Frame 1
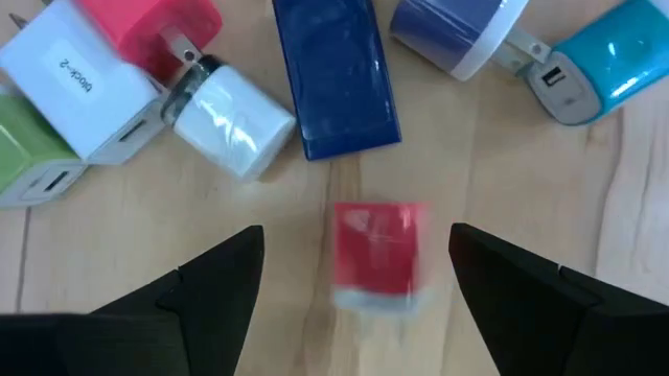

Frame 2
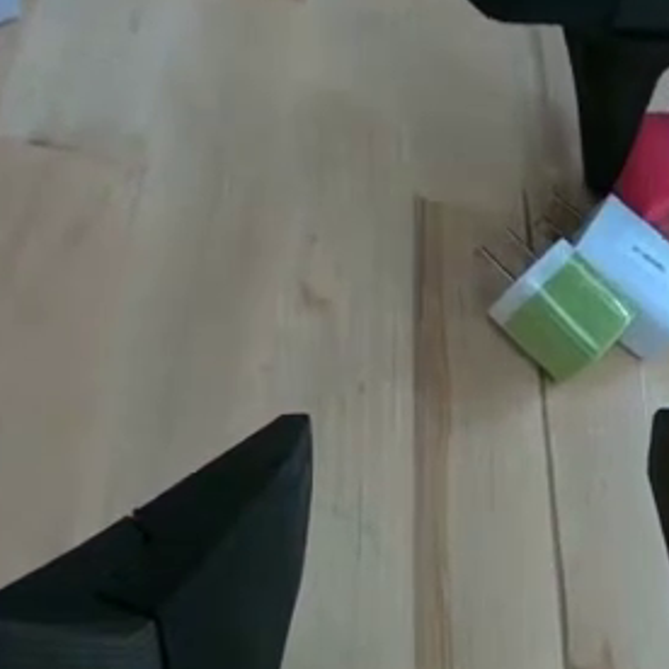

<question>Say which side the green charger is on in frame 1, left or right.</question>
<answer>left</answer>
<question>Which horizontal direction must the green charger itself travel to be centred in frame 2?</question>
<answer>left</answer>
